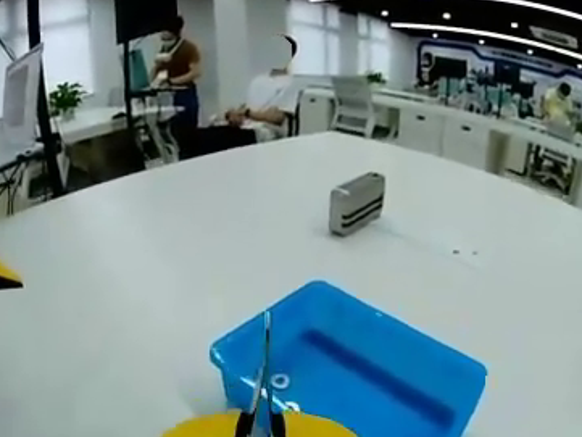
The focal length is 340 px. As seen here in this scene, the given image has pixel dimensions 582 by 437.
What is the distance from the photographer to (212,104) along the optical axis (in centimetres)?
412.5

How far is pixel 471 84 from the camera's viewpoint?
405.2 cm

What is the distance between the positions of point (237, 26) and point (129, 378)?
3.61 m

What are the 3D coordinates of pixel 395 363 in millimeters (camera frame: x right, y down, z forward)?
(88, 116, 251)

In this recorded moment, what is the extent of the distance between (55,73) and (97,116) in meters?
1.90

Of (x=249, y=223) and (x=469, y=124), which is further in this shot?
(x=469, y=124)

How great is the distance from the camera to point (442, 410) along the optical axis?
22.0 cm

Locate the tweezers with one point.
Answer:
(263, 373)

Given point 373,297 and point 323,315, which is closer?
point 323,315

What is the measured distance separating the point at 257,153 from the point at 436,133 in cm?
191.3

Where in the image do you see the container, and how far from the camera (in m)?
(357, 384), 0.251 m

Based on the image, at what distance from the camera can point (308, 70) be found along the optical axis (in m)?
4.79

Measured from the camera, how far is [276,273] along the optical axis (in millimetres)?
398

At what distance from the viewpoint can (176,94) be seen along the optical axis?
7.075 feet

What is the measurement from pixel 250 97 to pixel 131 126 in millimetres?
873

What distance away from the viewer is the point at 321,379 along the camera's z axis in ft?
0.84

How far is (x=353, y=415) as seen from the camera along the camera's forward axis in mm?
224

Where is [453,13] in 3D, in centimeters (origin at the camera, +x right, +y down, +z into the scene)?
(264.8, -326.7, 425.9)

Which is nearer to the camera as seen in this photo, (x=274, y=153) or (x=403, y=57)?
(x=274, y=153)
